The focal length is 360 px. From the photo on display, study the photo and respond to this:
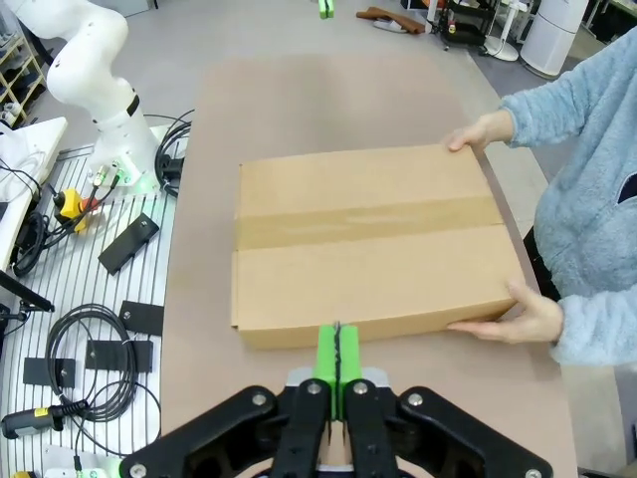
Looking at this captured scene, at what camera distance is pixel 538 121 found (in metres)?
0.52

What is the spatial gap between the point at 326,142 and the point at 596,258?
1.746 feet

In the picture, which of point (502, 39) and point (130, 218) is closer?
point (130, 218)

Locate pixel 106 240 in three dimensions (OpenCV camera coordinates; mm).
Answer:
(-489, -16, 717)

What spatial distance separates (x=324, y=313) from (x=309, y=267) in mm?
59

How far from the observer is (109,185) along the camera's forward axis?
2.407 ft

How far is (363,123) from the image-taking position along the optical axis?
68.4 cm

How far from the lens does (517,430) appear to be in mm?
404

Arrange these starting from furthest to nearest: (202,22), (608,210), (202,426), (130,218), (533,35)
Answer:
(202,22) → (533,35) → (130,218) → (608,210) → (202,426)

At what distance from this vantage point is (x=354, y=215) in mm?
450

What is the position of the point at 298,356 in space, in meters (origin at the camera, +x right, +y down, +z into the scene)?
(-0.029, 0.146, 0.465)

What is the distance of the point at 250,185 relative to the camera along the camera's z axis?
474mm

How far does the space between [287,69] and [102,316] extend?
691 mm

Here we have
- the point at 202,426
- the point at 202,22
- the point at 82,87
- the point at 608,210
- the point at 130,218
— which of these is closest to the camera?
the point at 202,426

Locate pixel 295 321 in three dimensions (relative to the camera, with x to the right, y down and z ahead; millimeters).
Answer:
(-27, 81, 384)

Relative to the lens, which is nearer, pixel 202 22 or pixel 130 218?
pixel 130 218

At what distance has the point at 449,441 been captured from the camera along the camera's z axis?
8.3cm

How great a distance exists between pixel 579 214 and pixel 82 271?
1008 millimetres

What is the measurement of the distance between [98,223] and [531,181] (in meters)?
2.08

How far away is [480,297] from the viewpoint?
394mm

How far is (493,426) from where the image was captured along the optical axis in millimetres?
410

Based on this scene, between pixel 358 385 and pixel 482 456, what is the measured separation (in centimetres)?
4.7

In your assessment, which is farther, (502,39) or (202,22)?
(202,22)
